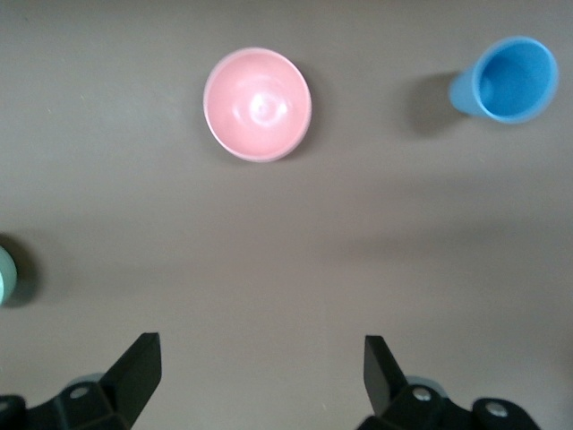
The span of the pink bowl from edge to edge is 14.0 cm.
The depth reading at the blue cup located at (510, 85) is 42.5 cm.
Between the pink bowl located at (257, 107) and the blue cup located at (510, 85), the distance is 32.3 cm.
